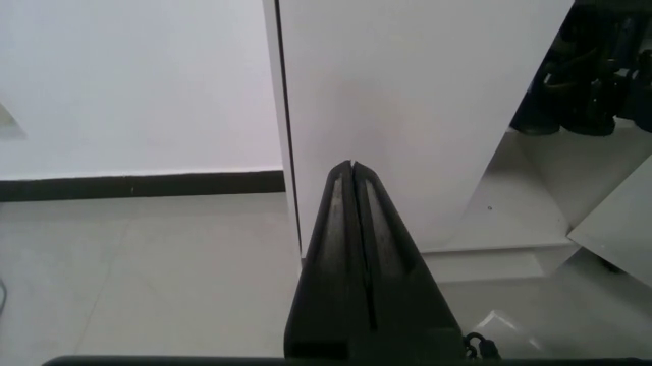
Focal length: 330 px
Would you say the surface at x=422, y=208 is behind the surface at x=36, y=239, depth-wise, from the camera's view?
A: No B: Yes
A
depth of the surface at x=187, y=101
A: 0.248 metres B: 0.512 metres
B
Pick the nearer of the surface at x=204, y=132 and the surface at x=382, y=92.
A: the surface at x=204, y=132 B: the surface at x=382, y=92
B
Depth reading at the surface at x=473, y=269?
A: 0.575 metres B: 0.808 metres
A
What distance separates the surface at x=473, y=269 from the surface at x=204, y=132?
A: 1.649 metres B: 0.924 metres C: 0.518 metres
C
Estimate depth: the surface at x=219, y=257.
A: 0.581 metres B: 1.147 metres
A
